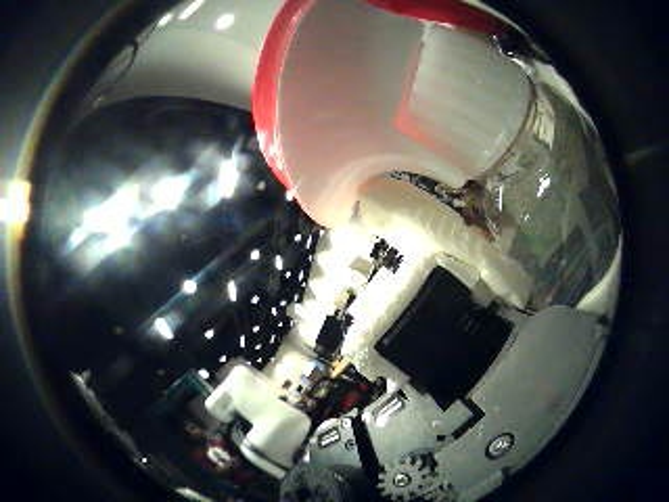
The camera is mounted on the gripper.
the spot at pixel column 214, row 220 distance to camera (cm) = 263
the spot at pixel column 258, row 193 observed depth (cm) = 327
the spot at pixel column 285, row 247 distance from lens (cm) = 482
